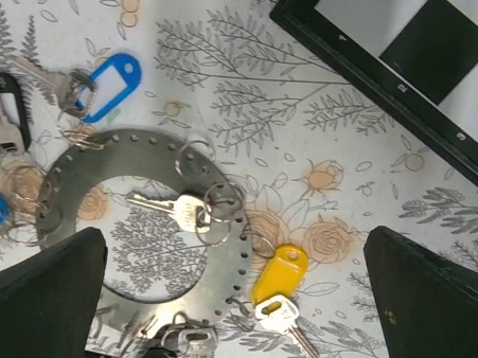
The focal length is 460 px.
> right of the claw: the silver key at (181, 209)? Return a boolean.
False
